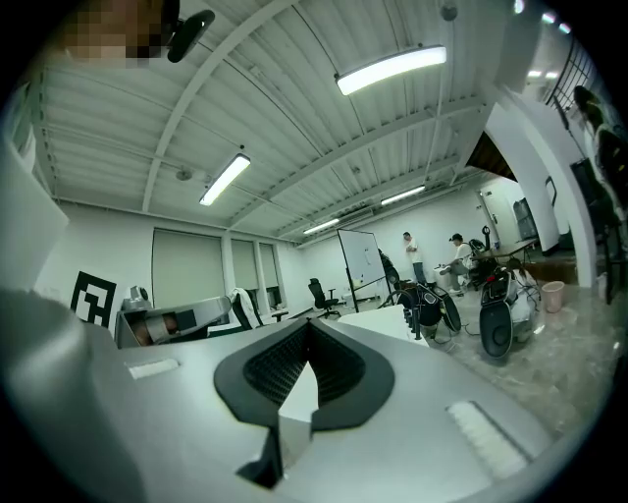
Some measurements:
Checking the spot at pixel [407, 258] against the spot at pixel [218, 220], the farther from the camera turns out to be the spot at pixel [407, 258].
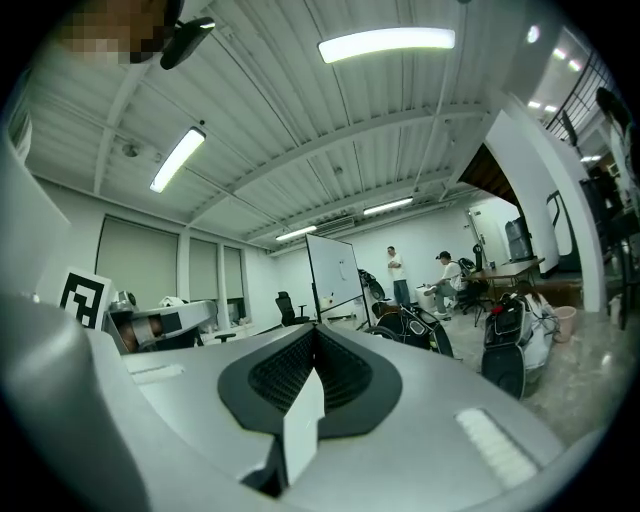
Checking the spot at pixel [434, 235] against the spot at pixel [398, 319], the farther from the camera turns out to be the spot at pixel [434, 235].
